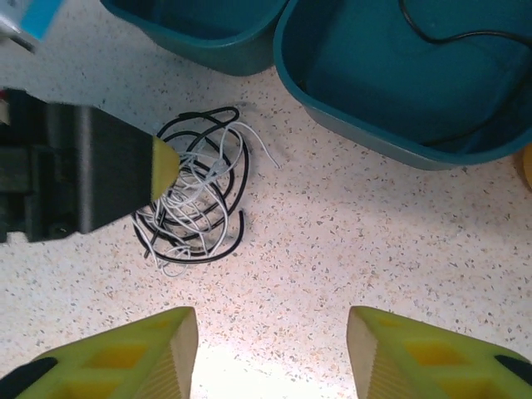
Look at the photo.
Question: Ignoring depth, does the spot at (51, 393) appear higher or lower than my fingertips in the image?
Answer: Lower

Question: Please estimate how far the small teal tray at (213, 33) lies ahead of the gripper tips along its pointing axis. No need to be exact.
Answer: 0.26 metres

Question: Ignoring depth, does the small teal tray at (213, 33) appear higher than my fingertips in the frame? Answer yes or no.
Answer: Yes

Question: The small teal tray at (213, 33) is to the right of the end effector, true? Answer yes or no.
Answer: No

